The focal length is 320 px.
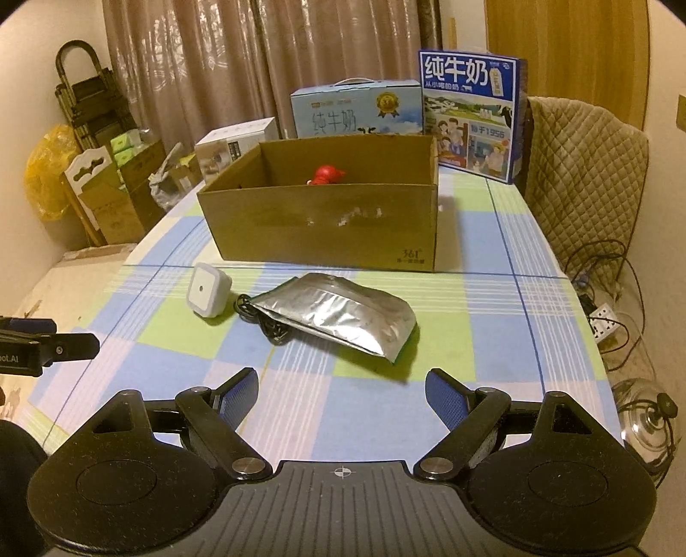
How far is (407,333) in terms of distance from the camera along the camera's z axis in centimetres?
33.1

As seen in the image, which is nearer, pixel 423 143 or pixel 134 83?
pixel 423 143

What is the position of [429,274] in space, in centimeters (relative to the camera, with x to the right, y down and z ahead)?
(12.8, -3.2, 45.2)

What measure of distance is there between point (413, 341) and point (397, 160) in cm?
36.0

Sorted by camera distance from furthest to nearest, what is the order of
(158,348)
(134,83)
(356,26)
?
(134,83) > (356,26) > (158,348)

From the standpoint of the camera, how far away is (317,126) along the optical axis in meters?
0.660

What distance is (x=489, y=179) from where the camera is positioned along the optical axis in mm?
656

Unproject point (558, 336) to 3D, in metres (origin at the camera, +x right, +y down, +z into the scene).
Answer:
(0.274, 0.050, 0.335)

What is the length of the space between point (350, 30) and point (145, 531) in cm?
176.7

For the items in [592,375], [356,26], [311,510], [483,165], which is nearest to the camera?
[311,510]

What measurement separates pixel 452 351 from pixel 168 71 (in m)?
2.108

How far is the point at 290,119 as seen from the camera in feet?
5.511

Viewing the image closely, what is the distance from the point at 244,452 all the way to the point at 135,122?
8.088ft

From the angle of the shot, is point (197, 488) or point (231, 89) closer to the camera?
point (197, 488)

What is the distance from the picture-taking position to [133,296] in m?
0.499

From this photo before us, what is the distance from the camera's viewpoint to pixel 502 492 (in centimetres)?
4.5

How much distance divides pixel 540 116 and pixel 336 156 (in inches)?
20.49

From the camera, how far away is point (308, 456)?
279 millimetres

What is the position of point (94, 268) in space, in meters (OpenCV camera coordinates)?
(-1.185, -0.136, 1.204)

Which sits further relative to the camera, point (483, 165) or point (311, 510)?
point (483, 165)

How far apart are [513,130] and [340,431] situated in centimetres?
65.7

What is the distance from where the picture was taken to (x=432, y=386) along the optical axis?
11.4cm

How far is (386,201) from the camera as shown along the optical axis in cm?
38.7
